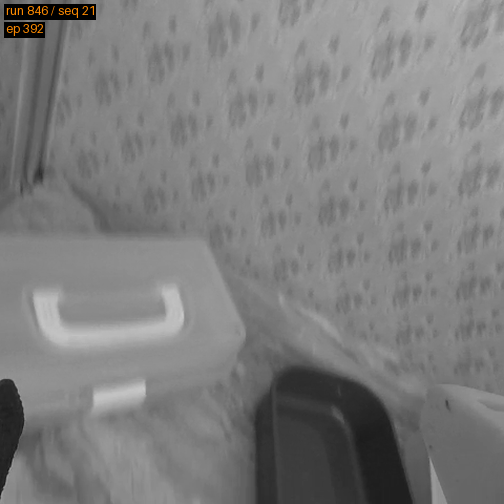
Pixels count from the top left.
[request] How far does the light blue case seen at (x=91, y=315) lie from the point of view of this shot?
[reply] Roughly 35.7 centimeters.
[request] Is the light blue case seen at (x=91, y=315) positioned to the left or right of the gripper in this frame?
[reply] The answer is left.
